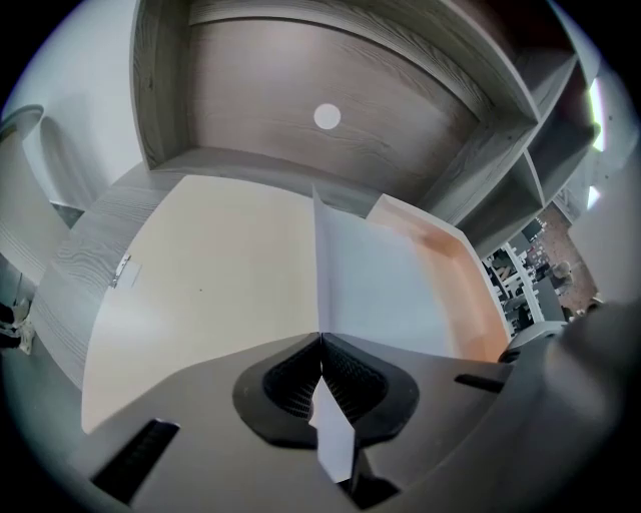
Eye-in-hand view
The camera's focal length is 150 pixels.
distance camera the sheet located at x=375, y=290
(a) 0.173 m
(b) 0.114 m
a
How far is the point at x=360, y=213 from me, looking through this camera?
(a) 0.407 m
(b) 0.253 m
b
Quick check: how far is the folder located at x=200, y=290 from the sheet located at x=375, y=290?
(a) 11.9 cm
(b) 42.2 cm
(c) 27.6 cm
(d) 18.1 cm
d
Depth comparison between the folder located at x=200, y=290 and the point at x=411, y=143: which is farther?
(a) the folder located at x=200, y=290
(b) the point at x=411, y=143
b
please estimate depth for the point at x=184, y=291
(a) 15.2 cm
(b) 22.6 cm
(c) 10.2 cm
c
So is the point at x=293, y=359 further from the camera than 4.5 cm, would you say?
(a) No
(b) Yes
b
